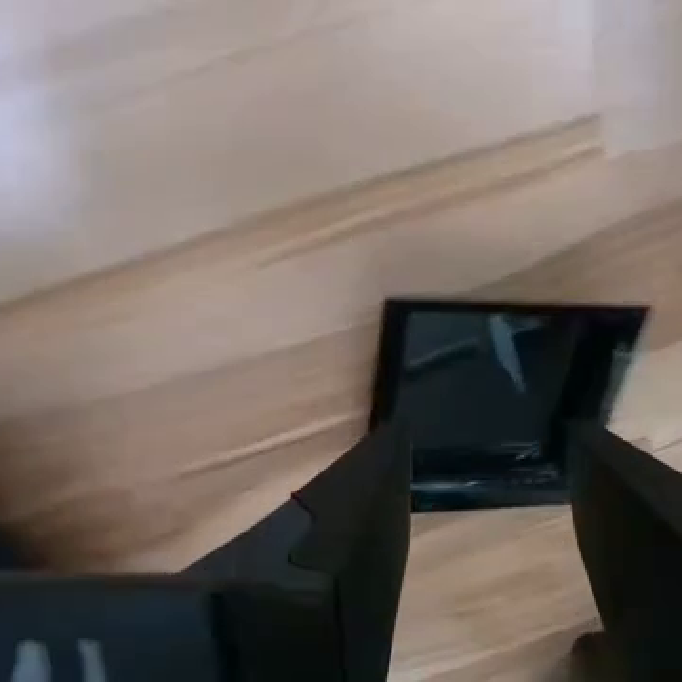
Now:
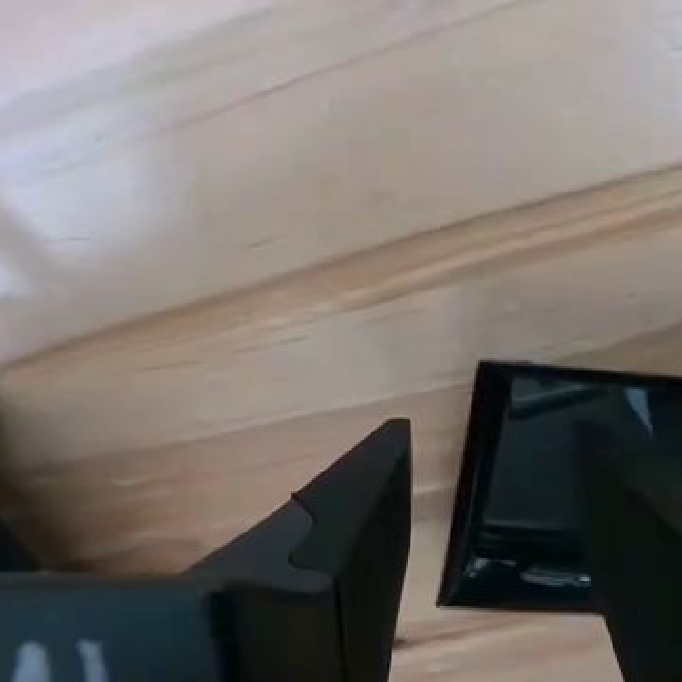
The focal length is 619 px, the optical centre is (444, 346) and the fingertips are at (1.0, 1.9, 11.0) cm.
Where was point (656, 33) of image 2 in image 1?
[507, 32]
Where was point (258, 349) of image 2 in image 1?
[180, 304]
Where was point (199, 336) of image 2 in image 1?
[123, 295]
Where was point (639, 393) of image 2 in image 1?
[504, 329]
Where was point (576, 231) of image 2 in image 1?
[447, 192]
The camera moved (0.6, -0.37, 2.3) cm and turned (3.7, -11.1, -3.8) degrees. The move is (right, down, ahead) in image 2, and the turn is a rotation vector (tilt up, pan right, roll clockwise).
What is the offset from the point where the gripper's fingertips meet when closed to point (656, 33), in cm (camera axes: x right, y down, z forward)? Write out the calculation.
In image 1: (507, 32)
Lens distortion: small
Corrected for the turn = (507, 32) rotated by (-3.7, 11.1, 3.8) degrees = (648, 78)
Disparity in y = 78 − 33 = 45 px
Pixels from centre = 78 − 346 = -268 px
Depth = (focal length × move down − pixels from centre × move ahead) / disparity = (619 × (-0.37) − (-268) × 2.3) / 45 = (-229.03 − (-616.4)) / 45 = 387.37 / 45 = 8.6 cm
Right of the camera = (x − centre x) × depth / focal length = (656 − 444) × 8.6 / 619 = 2.9 cm
Down from the camera = (y − centre y) × depth / focal length = (33 − 346) × 8.6 / 619 = -4.3 cm
Offset = (right, down, depth) − fingertips = (2.9, -4.3, 8.6) − (1.0, 1.9, 11.0) = (1.9, -6.2, -2.4) cm
Would closing now pinch that exact spot? no
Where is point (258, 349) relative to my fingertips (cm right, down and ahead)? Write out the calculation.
In image 1: (180, 304)
Lens distortion: small
Corrected for the turn = (180, 304) rotated by (-3.7, 11.1, 3.8) degrees = (315, 333)
Disparity in x = 315 − 258 = 57 px
Pixels from centre = 315 − 444 = -129 px
Depth = (focal length × move right − pixels from centre × move ahead) / disparity = (619 × 0.6 − (-129) × 2.3) / 57 = (371.4 − (-296.7)) / 57 = 668.1 / 57 = 11.7 cm
Right of the camera = (x − centre x) × depth / focal length = (258 − 444) × 11.7 / 619 = -3.5 cm
Down from the camera = (y − centre y) × depth / focal length = (349 − 346) × 11.7 / 619 = 0.1 cm
Offset = (right, down, depth) − fingertips = (-3.5, 0.1, 11.7) − (1.0, 1.9, 11.0) = (-4.5, -1.8, 0.7) cm
Would closing now pinch that exact spot? maybe
